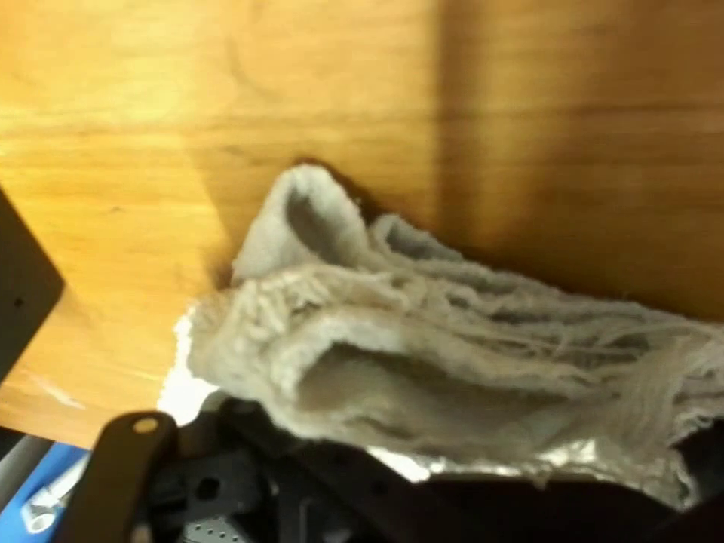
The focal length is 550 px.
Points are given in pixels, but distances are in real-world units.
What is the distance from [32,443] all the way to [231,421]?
48.09 inches

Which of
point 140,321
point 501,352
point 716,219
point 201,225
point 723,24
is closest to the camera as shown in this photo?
point 723,24

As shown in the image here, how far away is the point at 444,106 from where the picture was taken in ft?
0.321

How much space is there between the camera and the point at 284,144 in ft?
0.378

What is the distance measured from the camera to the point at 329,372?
12.0 centimetres

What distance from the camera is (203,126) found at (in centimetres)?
11.7

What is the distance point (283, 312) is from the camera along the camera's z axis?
119mm

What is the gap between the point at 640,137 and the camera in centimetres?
9.3

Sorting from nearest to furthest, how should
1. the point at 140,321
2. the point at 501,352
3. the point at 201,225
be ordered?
the point at 501,352, the point at 201,225, the point at 140,321

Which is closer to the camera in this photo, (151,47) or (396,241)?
(151,47)

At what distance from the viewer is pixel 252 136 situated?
116mm

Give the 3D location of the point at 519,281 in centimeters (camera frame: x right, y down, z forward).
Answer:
(3.6, 0.2, 12.8)

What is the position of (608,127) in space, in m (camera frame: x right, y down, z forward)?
(0.040, -0.024, 0.093)

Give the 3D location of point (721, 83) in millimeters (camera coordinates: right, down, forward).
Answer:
(52, -27, 82)

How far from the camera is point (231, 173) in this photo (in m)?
0.128

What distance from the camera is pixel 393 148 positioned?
10.9cm

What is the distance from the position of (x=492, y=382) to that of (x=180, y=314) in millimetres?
124

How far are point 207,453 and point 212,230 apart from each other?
0.208ft

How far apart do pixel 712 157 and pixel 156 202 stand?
0.406 ft

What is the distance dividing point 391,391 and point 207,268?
0.250 ft

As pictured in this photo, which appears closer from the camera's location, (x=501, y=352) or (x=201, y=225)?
(x=501, y=352)

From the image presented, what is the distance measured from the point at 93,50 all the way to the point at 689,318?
138mm

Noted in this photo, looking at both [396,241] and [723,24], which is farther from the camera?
[396,241]
